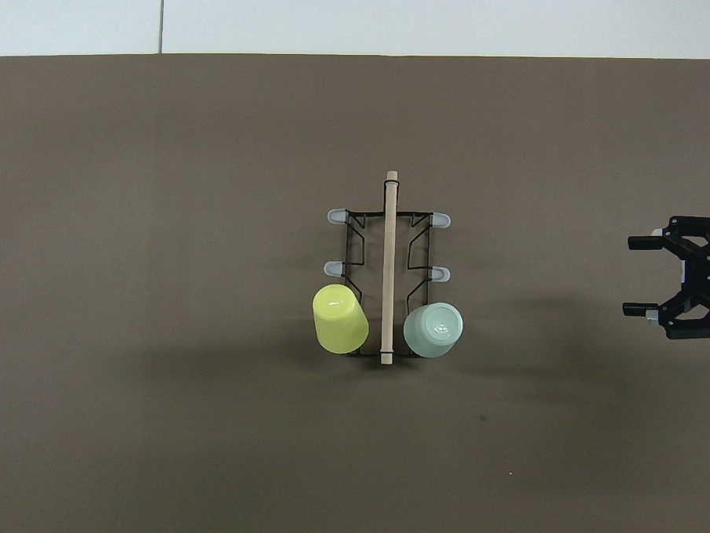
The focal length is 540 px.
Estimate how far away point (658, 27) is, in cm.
91.0
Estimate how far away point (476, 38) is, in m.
0.910
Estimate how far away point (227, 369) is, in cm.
84.3
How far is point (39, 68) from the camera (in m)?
0.901
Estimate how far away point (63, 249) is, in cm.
85.9
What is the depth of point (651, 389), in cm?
83.8
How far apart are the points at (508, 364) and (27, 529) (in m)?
0.775
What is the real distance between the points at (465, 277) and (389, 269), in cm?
21.5
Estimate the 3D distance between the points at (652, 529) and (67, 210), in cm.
104.5
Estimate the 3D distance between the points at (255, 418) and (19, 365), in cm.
37.9
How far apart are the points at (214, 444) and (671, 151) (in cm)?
87.1
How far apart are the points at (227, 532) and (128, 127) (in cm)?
66.4
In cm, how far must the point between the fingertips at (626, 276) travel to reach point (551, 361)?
23.8
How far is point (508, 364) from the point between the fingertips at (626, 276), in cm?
25.8
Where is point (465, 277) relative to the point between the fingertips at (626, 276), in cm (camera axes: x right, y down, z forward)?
-16.3, 0.0, 20.8
